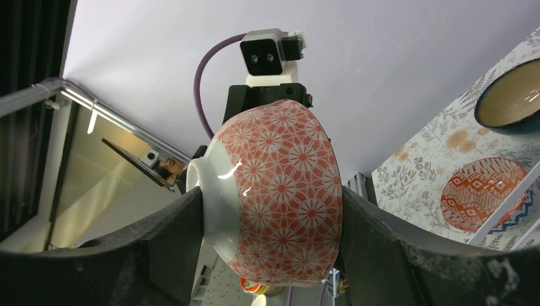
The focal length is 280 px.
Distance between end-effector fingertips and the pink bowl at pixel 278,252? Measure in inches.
1.3 inches
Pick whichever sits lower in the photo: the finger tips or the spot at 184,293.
the spot at 184,293
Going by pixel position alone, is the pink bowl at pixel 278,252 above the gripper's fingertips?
no
